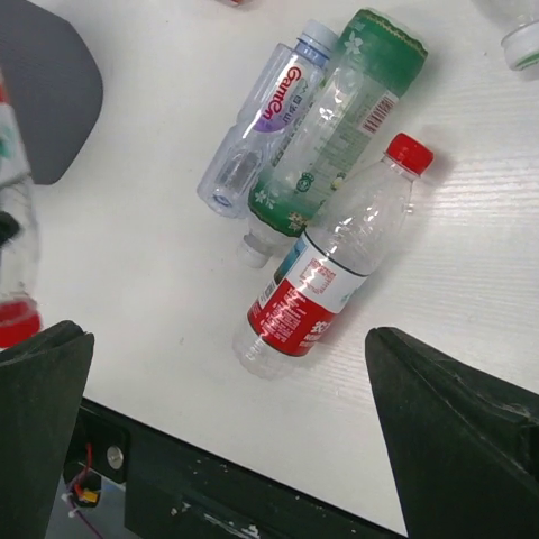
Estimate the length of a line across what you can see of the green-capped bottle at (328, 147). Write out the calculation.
True size: about 5.5 cm
Endpoints: (296, 125), (353, 165)
Size in pixels = sqrt((353 - 296)^2 + (165 - 125)^2) = 70 px
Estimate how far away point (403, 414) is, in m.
0.116
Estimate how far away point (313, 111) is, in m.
0.367
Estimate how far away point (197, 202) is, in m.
0.525
